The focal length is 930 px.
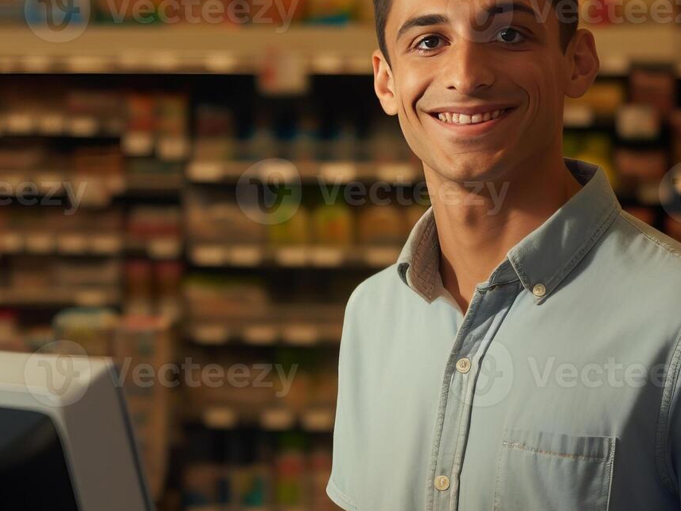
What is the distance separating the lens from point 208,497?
3.71m

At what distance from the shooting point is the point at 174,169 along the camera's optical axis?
376cm

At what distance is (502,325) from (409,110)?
0.30 metres

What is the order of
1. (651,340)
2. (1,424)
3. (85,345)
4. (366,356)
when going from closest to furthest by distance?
(1,424), (651,340), (366,356), (85,345)

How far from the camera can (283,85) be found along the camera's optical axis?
11.6ft

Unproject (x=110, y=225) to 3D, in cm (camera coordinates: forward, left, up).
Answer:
(379, 96, 12)

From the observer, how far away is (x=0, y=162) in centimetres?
378

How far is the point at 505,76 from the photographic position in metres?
1.18

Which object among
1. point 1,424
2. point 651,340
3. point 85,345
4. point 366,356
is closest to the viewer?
point 1,424

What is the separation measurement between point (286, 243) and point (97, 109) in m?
0.96

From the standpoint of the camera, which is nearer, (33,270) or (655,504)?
(655,504)

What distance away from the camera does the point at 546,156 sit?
1243 millimetres

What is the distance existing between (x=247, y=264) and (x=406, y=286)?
246 centimetres

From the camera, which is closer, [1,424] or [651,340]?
[1,424]

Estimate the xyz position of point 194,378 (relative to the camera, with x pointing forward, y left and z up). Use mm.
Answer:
(3731, 589, -495)

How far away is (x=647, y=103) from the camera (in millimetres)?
3655

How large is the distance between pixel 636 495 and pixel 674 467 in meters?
0.05

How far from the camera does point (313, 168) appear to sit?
3.64 metres

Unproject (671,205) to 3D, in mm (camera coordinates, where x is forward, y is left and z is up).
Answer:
(3686, -1231, 191)

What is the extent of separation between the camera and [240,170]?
12.0 ft

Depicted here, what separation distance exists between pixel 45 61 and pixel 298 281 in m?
1.36

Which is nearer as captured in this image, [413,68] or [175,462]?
[413,68]

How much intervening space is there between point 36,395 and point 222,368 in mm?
3003
